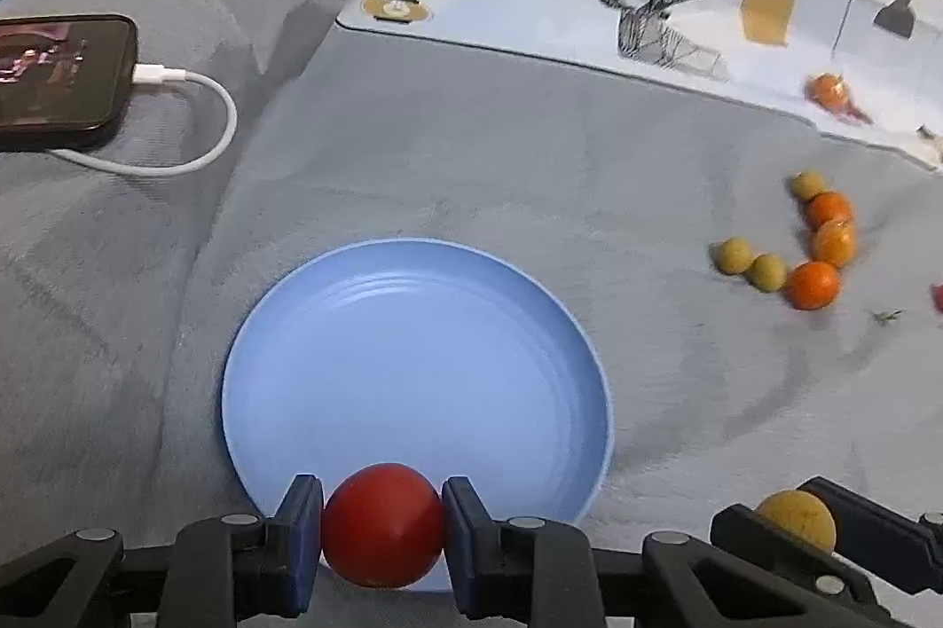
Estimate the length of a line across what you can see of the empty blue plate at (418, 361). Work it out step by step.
True span: about 19.8 cm
Edges: (223, 372), (606, 382)
Span in pixels = sqrt((606 - 223)^2 + (382 - 372)^2) = 383 px
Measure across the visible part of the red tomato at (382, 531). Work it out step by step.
True span: about 2.7 cm
Edges: (382, 464), (382, 588)
Span in pixels = 588 - 464 = 124 px
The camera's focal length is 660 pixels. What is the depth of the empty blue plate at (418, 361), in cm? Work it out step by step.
Depth = focal length * true span / span in pixels = 660 * 19.8 / 383 = 34.1 cm
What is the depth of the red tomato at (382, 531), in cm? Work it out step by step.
Depth = focal length * true span / span in pixels = 660 * 2.7 / 124 = 14.4 cm
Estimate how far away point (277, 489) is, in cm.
30.5
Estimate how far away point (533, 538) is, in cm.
9.9
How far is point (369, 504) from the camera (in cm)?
13.5
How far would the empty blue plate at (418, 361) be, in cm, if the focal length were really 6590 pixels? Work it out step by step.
Depth = focal length * true span / span in pixels = 6590 * 19.8 / 383 = 340.7 cm
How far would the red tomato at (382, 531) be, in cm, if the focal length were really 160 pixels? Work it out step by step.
Depth = focal length * true span / span in pixels = 160 * 2.7 / 124 = 3.5 cm
